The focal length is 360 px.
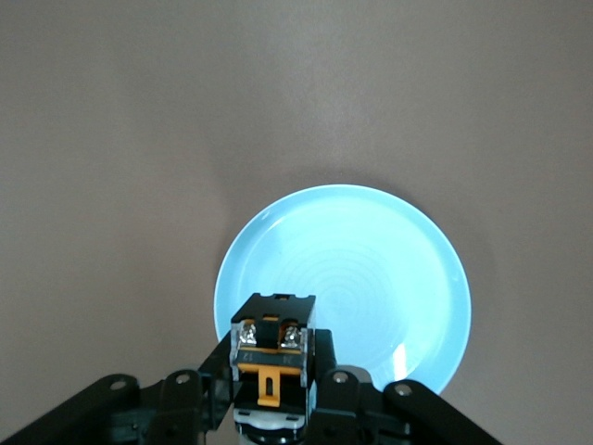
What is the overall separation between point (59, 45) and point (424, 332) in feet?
1.19

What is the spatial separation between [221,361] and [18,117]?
0.950 feet

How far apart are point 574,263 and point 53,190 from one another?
411 millimetres

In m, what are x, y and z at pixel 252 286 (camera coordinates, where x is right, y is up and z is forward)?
(-0.036, -0.047, 0.279)

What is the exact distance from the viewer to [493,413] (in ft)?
0.91

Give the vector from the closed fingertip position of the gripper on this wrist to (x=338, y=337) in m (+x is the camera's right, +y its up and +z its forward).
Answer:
(0.041, -0.024, 0.113)

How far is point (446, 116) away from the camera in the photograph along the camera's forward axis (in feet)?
0.86

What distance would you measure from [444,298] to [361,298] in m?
0.06

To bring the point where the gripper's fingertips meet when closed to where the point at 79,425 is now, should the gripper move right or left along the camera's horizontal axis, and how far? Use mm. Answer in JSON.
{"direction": "left", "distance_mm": 48}

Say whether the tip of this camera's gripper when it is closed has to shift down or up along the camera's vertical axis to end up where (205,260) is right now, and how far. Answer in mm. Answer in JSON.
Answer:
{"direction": "up", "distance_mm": 35}

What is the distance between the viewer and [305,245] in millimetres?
274

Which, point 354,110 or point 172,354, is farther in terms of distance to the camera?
point 172,354

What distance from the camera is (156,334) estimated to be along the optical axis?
29.5cm

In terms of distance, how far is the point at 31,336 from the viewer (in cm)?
30.4

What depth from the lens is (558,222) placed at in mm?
263

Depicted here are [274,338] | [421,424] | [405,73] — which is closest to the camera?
[421,424]

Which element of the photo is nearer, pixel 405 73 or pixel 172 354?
pixel 405 73

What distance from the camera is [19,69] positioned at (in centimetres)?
28.6

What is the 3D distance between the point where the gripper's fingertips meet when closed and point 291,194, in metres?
0.13

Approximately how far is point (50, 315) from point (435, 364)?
12.40 inches

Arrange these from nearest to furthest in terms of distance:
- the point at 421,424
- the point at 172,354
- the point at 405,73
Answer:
the point at 421,424
the point at 405,73
the point at 172,354

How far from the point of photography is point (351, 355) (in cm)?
27.8

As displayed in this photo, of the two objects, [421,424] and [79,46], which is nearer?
[421,424]

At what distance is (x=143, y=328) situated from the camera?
29.5cm

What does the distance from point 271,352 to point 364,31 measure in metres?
0.24

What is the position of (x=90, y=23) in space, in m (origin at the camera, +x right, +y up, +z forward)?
(-0.164, 0.159, 0.278)

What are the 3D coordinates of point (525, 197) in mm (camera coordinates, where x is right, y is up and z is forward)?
(167, 22, 263)
